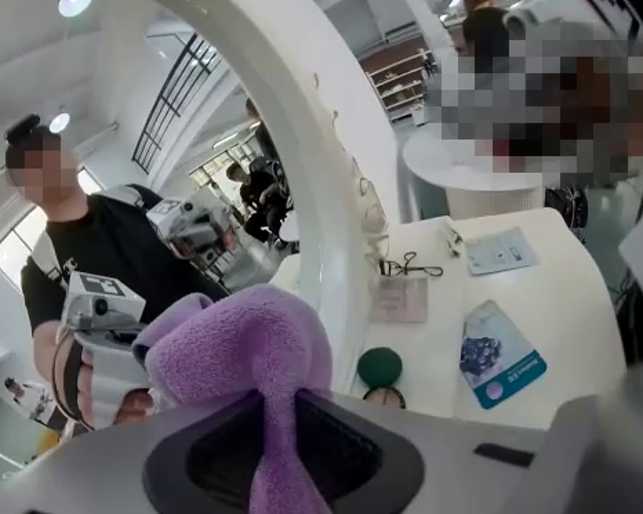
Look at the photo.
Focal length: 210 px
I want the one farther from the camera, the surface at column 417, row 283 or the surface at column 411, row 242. The surface at column 411, row 242.
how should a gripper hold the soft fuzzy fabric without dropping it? pinch a thick fold of it firmly between the jaws and lift slowly so it doesn't slip out.
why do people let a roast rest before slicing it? resting lets the juices settle back into the meat so it stays moist when you cut it.
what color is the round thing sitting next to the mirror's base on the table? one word green
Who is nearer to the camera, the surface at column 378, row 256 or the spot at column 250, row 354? The spot at column 250, row 354.
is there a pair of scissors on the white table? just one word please yes
